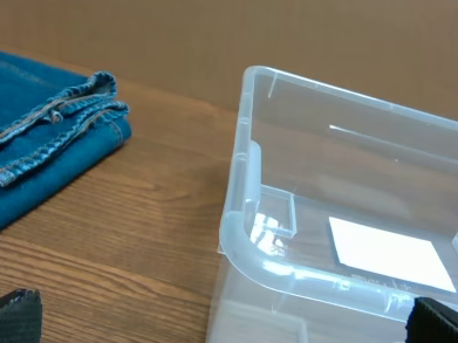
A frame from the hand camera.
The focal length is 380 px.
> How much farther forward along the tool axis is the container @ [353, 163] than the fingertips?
approx. 30.9 centimeters
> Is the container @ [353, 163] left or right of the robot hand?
right
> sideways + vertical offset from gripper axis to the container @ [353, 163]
right by 14.2 centimeters; down by 9.6 centimeters
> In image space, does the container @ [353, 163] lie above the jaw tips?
yes
